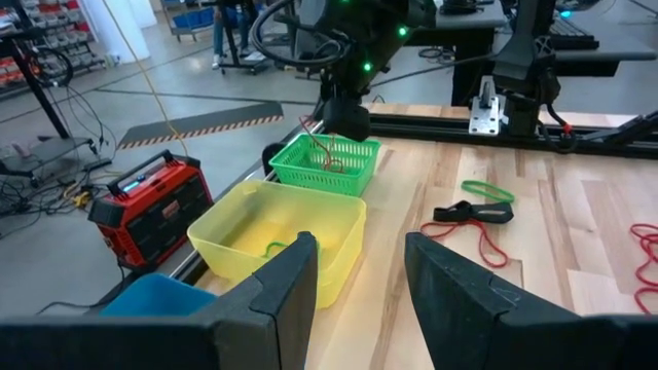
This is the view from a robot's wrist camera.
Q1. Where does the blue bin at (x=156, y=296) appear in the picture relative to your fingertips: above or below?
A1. Below.

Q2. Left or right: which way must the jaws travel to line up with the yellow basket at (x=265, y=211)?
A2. Left.

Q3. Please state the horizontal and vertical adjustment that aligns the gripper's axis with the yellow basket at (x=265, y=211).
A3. Left: 10.7 cm / down: 14.0 cm.

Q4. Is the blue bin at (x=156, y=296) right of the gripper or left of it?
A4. Left.

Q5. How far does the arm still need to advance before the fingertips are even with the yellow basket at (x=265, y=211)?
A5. ~34.4 cm.

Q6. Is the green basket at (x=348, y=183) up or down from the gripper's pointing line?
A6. Down.

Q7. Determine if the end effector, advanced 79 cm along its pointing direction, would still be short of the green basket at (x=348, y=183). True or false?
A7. False.

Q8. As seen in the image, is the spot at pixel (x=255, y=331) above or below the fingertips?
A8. Below.

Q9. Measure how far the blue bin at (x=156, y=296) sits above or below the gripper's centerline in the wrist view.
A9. Down: 16.3 cm.

